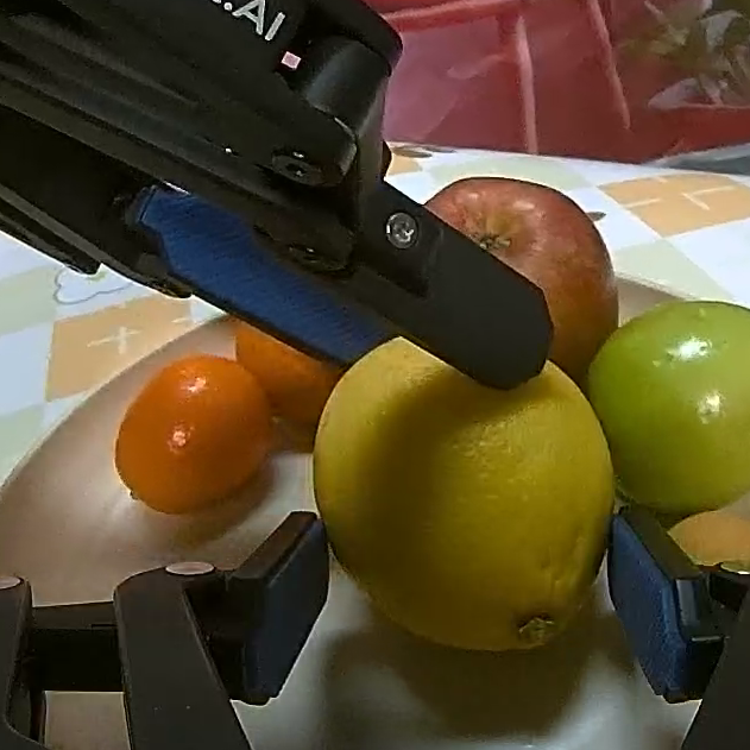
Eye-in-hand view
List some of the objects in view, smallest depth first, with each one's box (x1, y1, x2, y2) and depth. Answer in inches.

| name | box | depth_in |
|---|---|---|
| red apple | [426, 177, 618, 383] | 7.8 |
| orange tangerine | [114, 355, 273, 515] | 7.9 |
| orange tangerine | [235, 321, 341, 433] | 8.5 |

